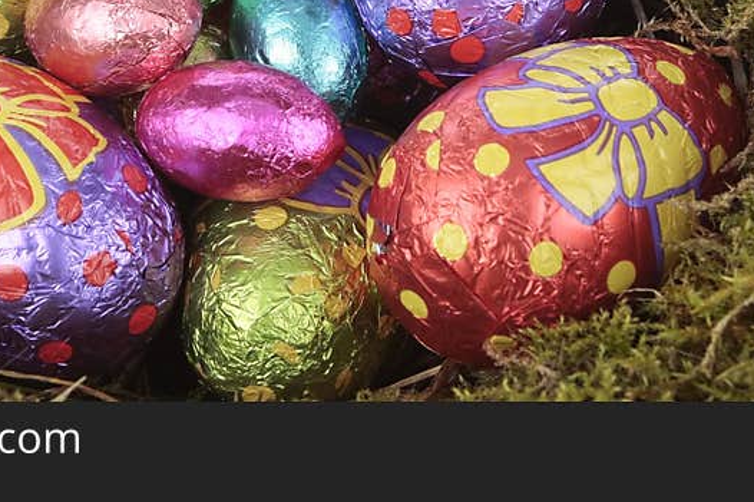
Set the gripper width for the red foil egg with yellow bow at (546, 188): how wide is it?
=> 41 mm
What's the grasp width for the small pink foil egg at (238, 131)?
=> 23 mm
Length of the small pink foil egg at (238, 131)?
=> 35 mm
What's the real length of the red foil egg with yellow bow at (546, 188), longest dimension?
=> 64 mm
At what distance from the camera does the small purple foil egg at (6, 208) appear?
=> 280 mm
